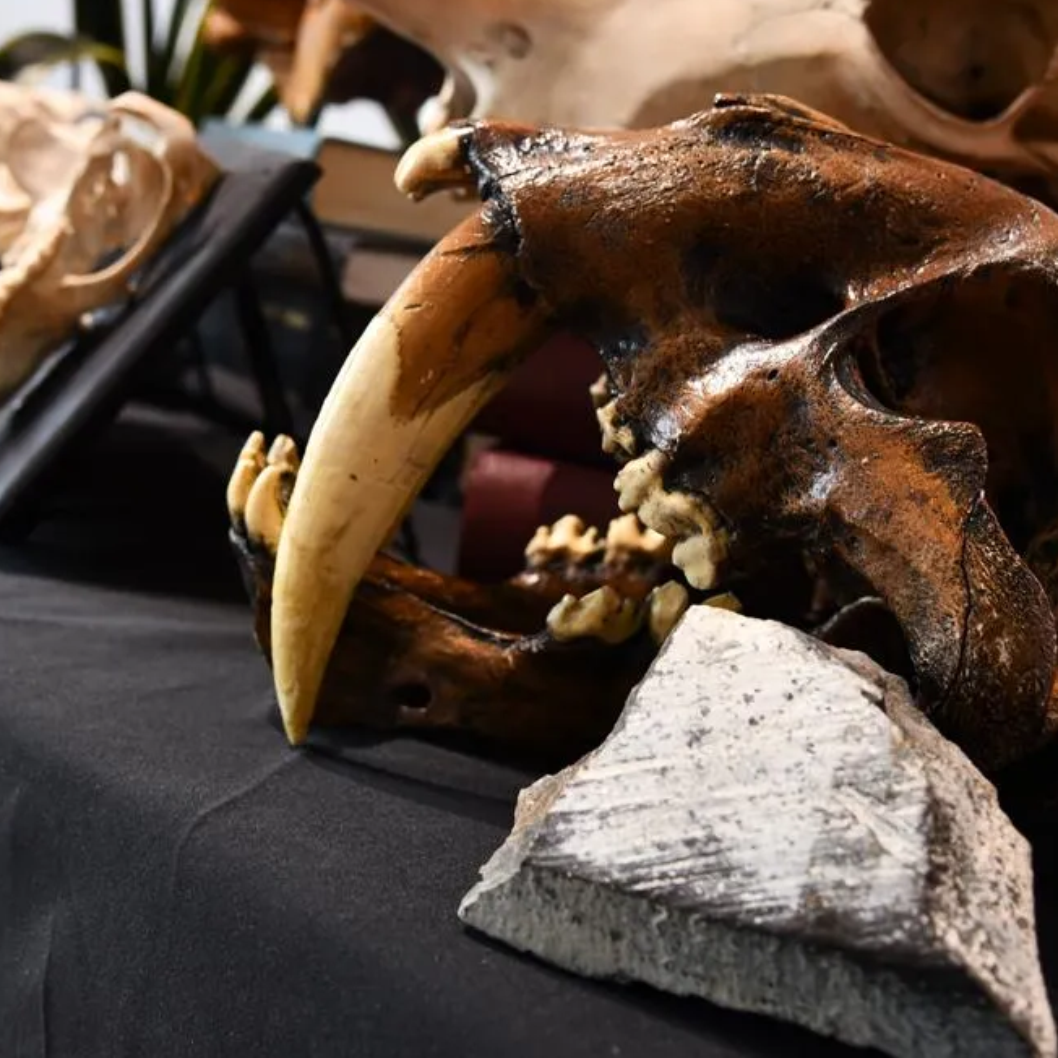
Q: i need the depth for the black easel stand near [122, 339]
Measure in cm.
A: roughly 74.4 centimetres
Q: How far away from the viewer does the long curved canine tooth near [390, 440] sit (cm)?
A: roughly 53.4 centimetres
Q: How far is the black easel stand near [122, 339] from the long curved canine tooth near [390, 440] (cm)?
A: roughly 24.1 centimetres
